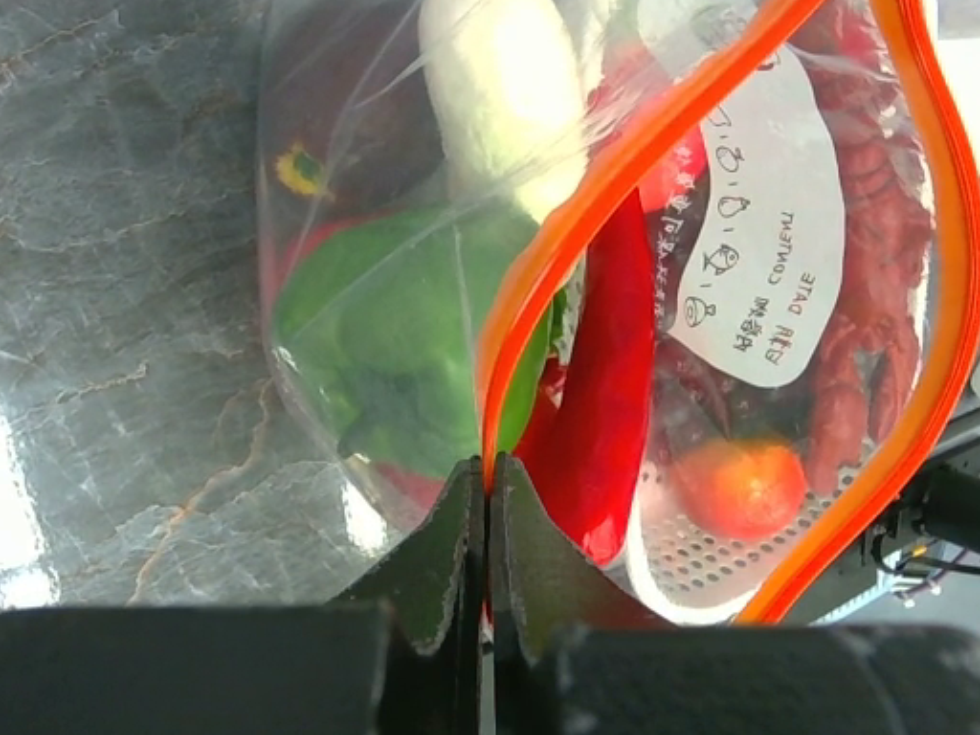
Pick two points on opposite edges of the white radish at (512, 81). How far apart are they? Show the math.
Physical size: about 4.8 cm
Endpoints: (431, 100), (576, 67)
Size in the image = sqrt((576 - 431)^2 + (100 - 67)^2) = 149 px
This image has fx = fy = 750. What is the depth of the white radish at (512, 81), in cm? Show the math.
Distance = focal length * physical size / size in the image = 750 * 4.8 / 149 = 24.2 cm
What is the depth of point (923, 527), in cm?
66.7
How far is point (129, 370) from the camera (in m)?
0.30
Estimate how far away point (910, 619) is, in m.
0.73
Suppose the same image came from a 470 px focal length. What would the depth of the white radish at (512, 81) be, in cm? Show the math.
Distance = focal length * physical size / size in the image = 470 * 4.8 / 149 = 15.1 cm
